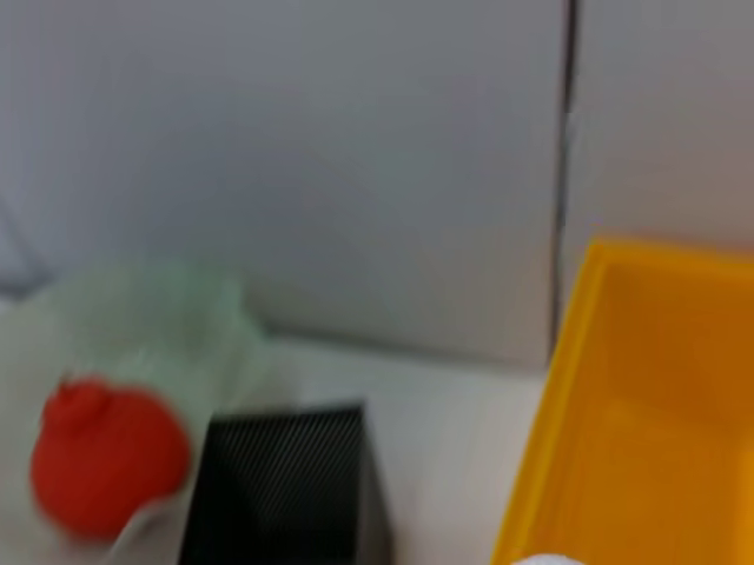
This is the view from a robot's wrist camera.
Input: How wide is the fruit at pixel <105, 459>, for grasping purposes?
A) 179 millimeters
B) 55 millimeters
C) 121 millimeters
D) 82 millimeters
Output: D)
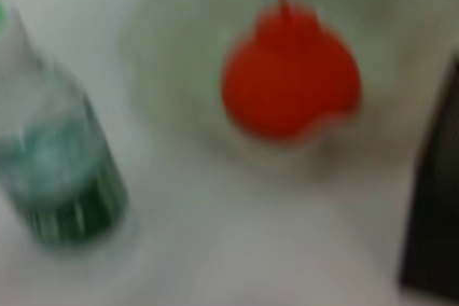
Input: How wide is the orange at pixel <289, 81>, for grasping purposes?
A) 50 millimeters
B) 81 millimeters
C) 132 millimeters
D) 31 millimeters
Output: B)
